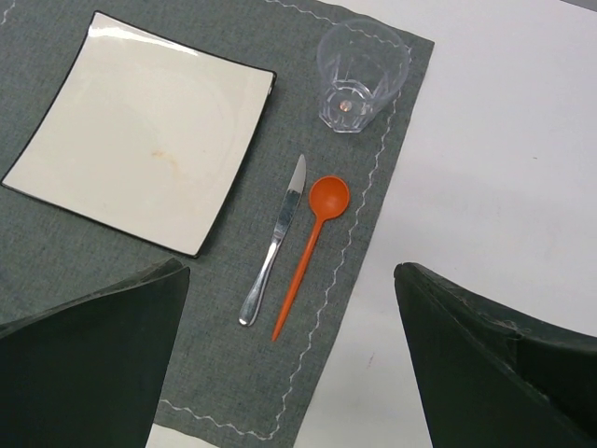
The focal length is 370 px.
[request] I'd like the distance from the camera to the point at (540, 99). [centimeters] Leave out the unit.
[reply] 42.3
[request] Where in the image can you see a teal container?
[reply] not visible
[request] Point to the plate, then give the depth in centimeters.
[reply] (139, 132), 38.5 cm
